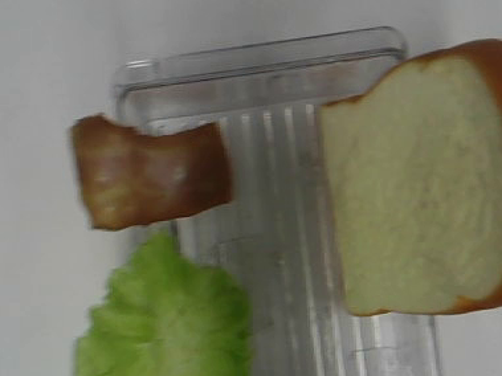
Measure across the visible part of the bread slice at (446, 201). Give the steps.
Actual size ≈ 9.6 cm
Opposite edges: (423, 56), (465, 311)
Size in the image = √((465 − 423)² + (311 − 56)²) = 258 px
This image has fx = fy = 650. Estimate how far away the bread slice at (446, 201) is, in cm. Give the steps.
Distance from the camera = focal length × actual size / size in the image = 650 × 9.6 / 258 = 24.2 cm
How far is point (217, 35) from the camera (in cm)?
33.9
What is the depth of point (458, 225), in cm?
23.6
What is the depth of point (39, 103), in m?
0.334
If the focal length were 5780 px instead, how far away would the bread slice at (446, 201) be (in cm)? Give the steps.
Distance from the camera = focal length × actual size / size in the image = 5780 × 9.6 / 258 = 215.1 cm
